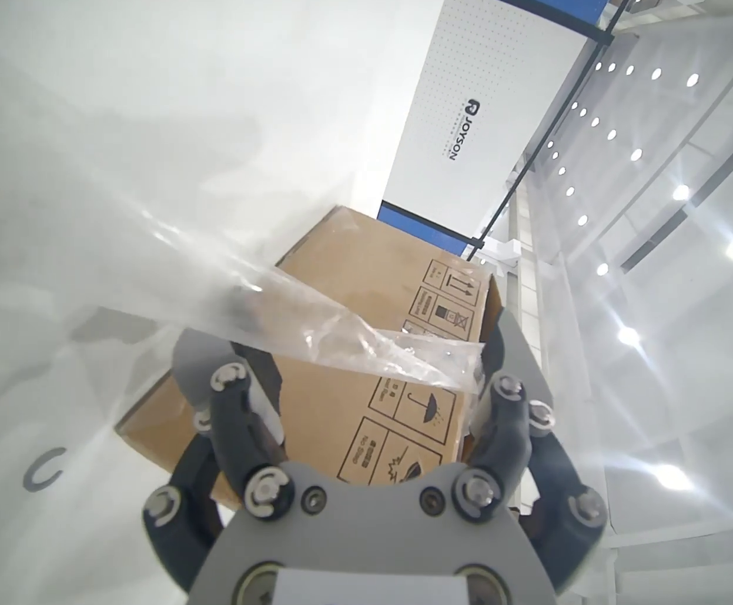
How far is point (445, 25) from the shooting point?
1.587m

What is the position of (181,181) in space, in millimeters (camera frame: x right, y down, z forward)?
(-73, -48, 109)

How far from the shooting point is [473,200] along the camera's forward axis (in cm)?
219.7

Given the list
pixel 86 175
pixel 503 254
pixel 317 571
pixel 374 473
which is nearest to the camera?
pixel 317 571

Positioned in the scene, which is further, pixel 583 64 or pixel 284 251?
pixel 583 64

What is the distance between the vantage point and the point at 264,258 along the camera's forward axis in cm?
19.4

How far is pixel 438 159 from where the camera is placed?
6.911ft

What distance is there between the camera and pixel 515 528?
60 millimetres

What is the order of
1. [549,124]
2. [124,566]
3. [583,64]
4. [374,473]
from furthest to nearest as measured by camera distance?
1. [549,124]
2. [583,64]
3. [124,566]
4. [374,473]

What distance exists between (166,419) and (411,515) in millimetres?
127

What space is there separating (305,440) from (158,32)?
16.4 centimetres

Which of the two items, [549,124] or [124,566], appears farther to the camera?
[549,124]

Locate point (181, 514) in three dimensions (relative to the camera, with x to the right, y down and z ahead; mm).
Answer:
(-47, 54, 68)

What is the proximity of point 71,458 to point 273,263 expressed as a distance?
148mm

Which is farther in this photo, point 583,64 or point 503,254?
point 503,254

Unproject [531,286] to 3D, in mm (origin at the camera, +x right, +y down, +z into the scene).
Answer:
(4386, -423, 7321)

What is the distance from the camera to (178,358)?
90 mm

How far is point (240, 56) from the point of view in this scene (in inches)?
4.16

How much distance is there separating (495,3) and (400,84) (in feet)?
6.513

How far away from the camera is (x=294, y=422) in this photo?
0.143 metres

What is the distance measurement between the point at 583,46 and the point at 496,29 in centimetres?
50.4

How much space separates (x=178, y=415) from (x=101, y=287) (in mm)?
69

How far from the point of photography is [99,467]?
130 millimetres
